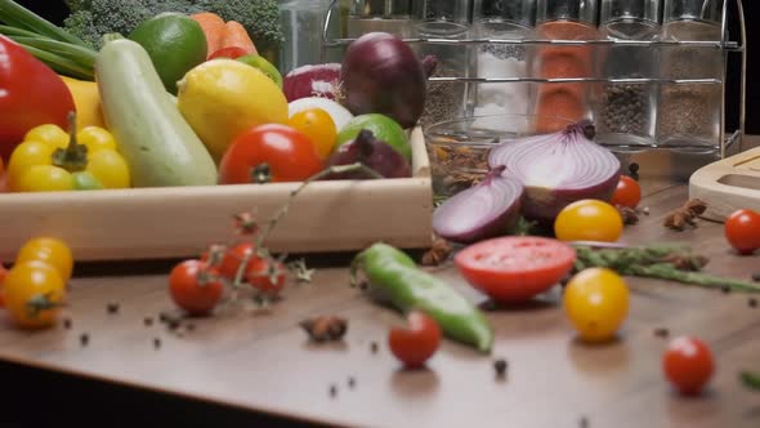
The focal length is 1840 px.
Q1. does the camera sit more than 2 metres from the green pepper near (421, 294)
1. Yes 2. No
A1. 2

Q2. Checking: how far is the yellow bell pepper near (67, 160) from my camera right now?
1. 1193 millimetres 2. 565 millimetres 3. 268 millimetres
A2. 1

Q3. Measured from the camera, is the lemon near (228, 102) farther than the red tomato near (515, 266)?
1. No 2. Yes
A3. 2

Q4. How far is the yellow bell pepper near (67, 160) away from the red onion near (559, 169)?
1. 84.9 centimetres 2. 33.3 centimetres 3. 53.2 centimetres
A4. 2

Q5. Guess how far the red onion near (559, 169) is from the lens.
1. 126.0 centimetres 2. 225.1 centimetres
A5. 1

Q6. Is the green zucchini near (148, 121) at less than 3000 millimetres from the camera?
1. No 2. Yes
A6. 2

